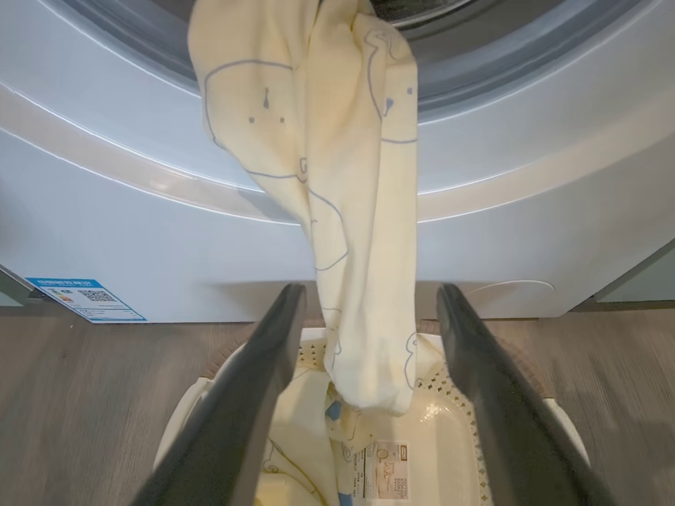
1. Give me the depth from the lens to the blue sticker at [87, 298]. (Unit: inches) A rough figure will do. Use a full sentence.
In camera coordinates, the blue sticker at [87, 298] has a depth of 15 inches.
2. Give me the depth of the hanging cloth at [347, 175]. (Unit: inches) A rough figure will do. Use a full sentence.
In camera coordinates, the hanging cloth at [347, 175] has a depth of 7 inches.
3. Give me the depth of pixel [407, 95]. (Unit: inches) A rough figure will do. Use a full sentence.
In camera coordinates, pixel [407, 95] has a depth of 7 inches.
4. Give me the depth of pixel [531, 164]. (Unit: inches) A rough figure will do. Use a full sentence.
In camera coordinates, pixel [531, 164] has a depth of 9 inches.
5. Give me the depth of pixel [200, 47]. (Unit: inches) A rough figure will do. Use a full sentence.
In camera coordinates, pixel [200, 47] has a depth of 6 inches.
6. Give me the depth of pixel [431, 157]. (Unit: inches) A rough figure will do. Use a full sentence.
In camera coordinates, pixel [431, 157] has a depth of 9 inches.
